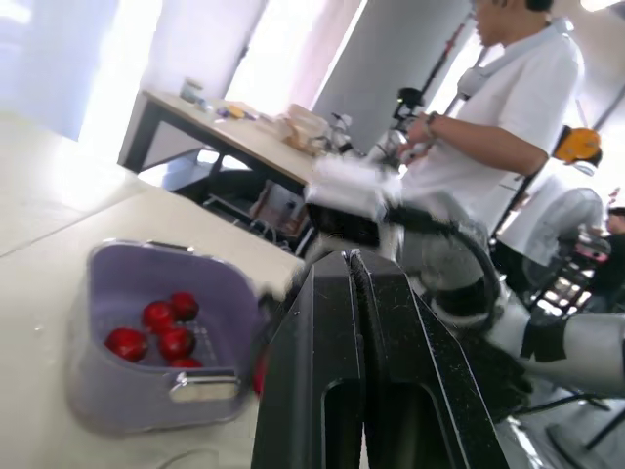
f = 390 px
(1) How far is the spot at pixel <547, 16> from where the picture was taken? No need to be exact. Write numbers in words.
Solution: Nine hundred forty-one millimetres.
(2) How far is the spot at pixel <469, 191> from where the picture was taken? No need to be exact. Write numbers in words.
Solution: Nine hundred eighty-six millimetres.
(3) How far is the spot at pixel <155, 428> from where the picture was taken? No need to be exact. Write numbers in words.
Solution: Two hundred seventy-four millimetres.
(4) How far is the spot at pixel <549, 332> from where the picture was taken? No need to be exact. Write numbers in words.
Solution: Three hundred forty-eight millimetres.
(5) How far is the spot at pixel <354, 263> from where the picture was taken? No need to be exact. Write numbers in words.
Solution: Eighty-four millimetres.
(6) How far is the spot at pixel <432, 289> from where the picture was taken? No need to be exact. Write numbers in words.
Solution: Three hundred four millimetres.
